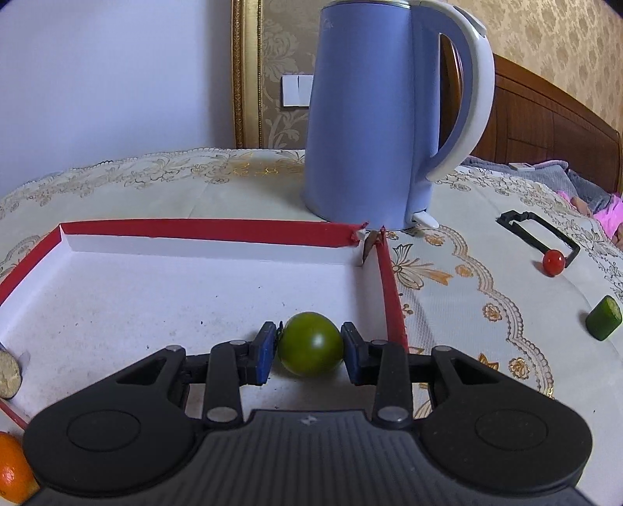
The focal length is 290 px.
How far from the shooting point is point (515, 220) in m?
0.319

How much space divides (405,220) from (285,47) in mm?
620

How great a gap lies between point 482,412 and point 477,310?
16.5cm

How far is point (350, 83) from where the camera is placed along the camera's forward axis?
21.3cm

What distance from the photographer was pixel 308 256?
22.1cm

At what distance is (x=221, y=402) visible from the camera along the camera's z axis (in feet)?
0.200

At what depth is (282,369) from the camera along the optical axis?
15.3cm

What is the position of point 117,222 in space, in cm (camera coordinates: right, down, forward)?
(-17.2, -3.4, 22.1)

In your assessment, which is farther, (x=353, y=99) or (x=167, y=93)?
(x=167, y=93)

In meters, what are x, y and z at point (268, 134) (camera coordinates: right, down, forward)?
(-0.106, -0.339, 0.733)

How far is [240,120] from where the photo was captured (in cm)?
68.3

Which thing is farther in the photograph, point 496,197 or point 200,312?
point 496,197

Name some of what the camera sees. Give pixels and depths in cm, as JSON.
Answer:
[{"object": "blue kettle", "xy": [373, 116], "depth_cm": 22.2}, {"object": "green tomato", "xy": [312, 345], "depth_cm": 12.1}, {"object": "red cherry tomato", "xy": [553, 261], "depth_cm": 21.7}, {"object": "red box", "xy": [210, 230], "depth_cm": 21.9}]

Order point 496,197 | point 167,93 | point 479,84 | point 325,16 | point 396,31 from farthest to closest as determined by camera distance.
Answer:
point 167,93 > point 496,197 > point 325,16 > point 396,31 > point 479,84

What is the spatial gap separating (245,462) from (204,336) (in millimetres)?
137

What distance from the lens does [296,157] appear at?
0.464 metres

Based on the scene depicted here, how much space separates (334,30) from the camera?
19.9 cm

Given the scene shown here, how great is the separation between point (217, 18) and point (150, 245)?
2.458ft
